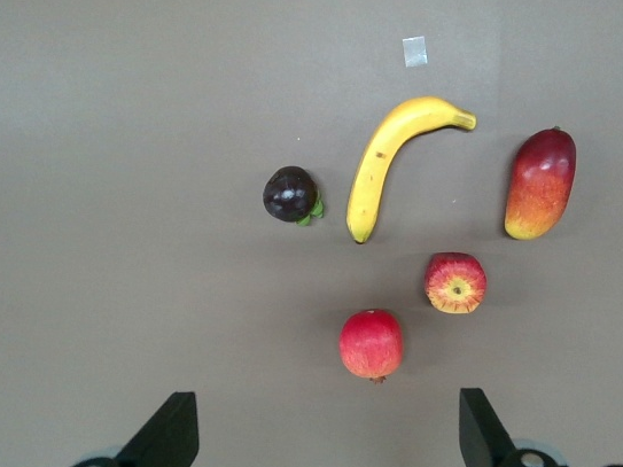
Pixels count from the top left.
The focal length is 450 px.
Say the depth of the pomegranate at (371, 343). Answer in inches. about 19.5in
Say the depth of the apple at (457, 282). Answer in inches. about 18.5in
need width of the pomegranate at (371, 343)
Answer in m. about 0.074m
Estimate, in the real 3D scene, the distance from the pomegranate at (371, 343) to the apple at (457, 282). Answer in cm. about 11.7cm
